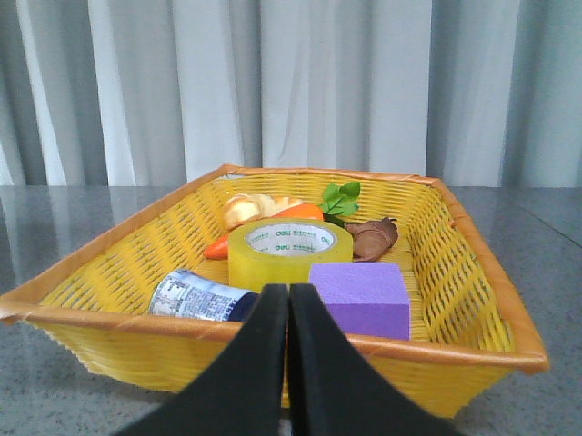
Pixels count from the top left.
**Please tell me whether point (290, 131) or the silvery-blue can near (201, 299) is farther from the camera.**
Point (290, 131)

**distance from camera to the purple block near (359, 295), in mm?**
264 mm

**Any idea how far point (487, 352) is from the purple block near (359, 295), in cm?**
7.4 cm

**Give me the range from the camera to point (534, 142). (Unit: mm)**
755 mm

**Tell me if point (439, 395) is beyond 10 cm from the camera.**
Yes

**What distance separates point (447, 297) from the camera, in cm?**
33.8 cm

